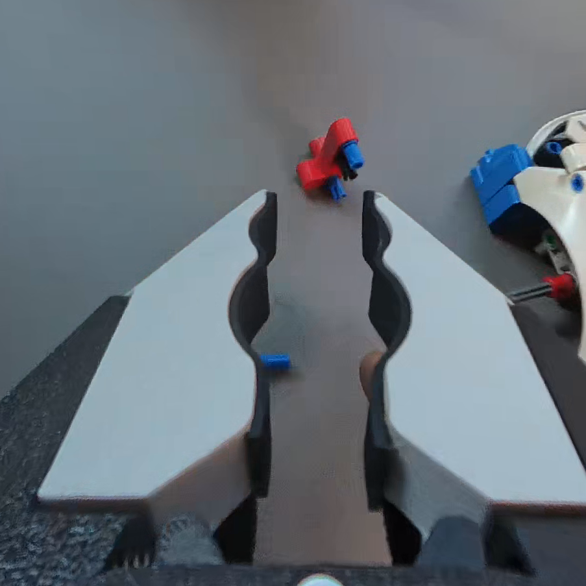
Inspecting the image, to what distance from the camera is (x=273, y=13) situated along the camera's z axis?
0.210 meters

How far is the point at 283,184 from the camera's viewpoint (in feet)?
0.620

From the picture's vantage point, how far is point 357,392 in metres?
0.172

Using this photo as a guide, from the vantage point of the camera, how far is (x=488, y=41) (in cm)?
22.0

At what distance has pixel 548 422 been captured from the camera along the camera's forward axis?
0.072 meters

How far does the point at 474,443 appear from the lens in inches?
2.76
